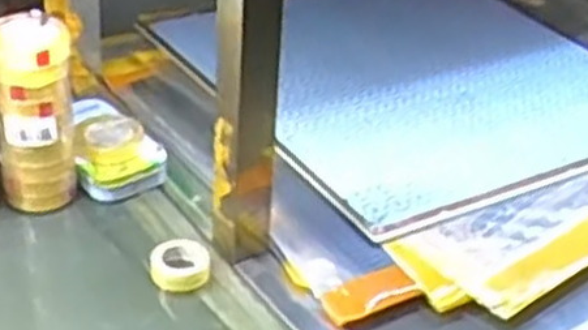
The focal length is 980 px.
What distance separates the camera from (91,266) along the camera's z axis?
2.200 feet

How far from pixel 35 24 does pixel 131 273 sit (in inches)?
6.72

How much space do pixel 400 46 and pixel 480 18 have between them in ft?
0.285

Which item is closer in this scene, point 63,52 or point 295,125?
point 63,52

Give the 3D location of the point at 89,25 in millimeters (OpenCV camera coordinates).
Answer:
(-163, -111, 796)

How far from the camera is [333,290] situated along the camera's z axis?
0.630 metres

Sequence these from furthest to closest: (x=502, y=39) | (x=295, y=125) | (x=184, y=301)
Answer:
(x=502, y=39)
(x=295, y=125)
(x=184, y=301)

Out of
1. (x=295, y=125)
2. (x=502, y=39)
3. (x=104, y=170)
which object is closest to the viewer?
(x=104, y=170)

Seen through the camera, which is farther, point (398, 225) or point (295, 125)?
point (295, 125)

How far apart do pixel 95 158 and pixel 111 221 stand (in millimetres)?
48

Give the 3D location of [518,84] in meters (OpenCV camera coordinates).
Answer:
(0.190, -0.068, 0.830)

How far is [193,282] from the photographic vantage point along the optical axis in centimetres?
62.9

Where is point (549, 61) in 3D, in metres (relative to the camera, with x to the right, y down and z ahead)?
(0.228, -0.092, 0.875)

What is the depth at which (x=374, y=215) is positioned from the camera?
684 mm

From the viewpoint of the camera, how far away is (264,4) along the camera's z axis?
21.91 inches

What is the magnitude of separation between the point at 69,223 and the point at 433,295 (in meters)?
0.260

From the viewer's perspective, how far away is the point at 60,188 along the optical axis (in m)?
0.683

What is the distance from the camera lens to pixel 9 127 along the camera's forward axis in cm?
64.2

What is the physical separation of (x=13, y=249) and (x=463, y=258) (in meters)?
0.318

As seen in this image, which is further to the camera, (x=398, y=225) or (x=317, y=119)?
(x=317, y=119)

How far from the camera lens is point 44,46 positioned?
2.044 ft

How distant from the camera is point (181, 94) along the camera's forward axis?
81.2 centimetres

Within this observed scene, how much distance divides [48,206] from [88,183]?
31mm
